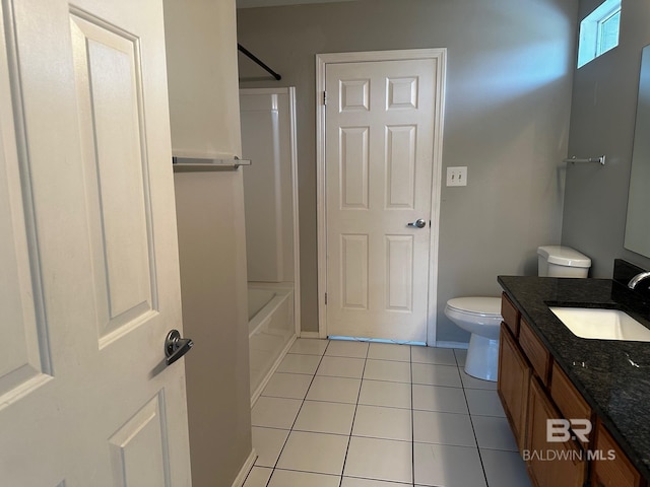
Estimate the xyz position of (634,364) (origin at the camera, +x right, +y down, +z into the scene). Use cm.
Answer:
(84, 33, 118)

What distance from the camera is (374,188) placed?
314cm

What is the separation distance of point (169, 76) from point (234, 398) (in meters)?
1.23

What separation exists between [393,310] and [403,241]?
1.74 ft

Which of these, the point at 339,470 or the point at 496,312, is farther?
the point at 496,312

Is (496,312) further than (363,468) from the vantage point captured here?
Yes

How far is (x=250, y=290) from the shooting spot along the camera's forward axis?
342 centimetres

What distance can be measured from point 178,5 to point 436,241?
229 centimetres

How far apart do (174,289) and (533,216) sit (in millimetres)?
2631

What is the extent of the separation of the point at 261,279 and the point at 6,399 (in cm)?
282

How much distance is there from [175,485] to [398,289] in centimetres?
235

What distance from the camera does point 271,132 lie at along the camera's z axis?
322 cm

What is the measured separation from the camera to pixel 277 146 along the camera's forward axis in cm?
323

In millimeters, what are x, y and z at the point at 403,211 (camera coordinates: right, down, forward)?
(563, -229, 3131)

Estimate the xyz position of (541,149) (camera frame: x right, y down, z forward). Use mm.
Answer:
(1436, -622, 2898)

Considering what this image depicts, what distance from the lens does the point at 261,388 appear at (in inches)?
104

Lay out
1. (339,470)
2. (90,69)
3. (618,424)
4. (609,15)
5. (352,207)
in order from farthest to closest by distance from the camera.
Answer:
(352,207) → (609,15) → (339,470) → (618,424) → (90,69)

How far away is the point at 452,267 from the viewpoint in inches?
123

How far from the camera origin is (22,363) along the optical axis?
645 millimetres

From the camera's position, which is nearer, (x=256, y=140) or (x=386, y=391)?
(x=386, y=391)

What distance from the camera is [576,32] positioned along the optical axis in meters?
2.74

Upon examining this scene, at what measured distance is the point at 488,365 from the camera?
2734 millimetres

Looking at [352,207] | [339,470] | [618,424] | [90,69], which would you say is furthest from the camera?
[352,207]
